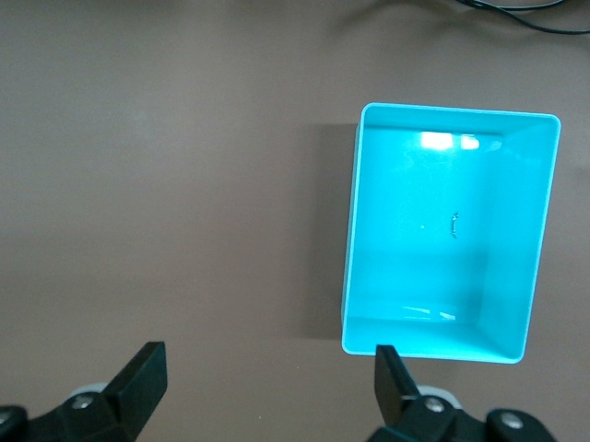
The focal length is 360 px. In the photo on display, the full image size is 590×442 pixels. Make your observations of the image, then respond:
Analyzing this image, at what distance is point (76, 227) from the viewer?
55.1 cm

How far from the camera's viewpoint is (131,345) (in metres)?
0.574

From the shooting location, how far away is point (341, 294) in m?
0.558

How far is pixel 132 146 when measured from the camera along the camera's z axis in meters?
0.534

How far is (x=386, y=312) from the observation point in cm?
56.0

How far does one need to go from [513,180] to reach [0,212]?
76.6 centimetres

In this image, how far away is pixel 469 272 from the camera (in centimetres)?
54.9

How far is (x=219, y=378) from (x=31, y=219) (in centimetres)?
38.8

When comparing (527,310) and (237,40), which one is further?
(237,40)

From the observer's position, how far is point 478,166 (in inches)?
20.85

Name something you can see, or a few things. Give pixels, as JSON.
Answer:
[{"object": "bin", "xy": [350, 267]}]

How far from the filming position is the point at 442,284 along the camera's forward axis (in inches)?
21.74

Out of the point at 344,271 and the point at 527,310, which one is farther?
the point at 344,271

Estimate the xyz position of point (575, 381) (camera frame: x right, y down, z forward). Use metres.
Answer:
(0.450, 0.257, 0.571)

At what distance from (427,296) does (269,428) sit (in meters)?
0.340

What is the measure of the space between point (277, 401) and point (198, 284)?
23.2 centimetres

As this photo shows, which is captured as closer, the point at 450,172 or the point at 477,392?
the point at 450,172

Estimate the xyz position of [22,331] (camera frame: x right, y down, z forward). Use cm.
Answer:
(-44.6, 17.8, 57.4)
